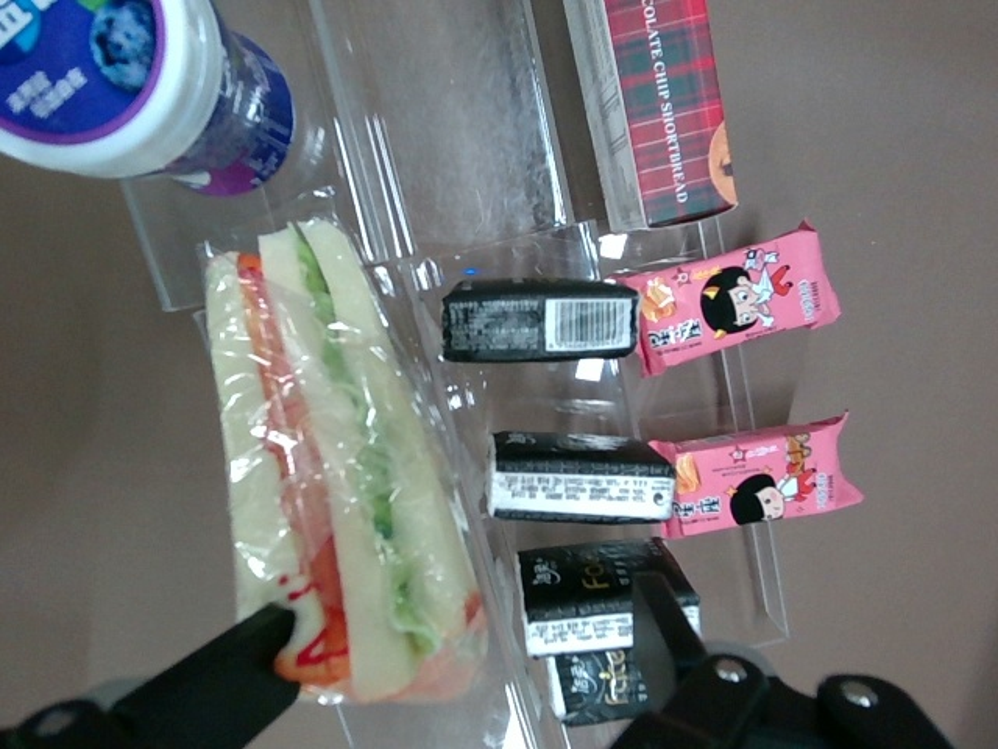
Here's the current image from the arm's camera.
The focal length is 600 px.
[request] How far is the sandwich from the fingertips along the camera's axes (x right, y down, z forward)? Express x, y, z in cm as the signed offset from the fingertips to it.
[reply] (-3.1, -3.1, -1.1)
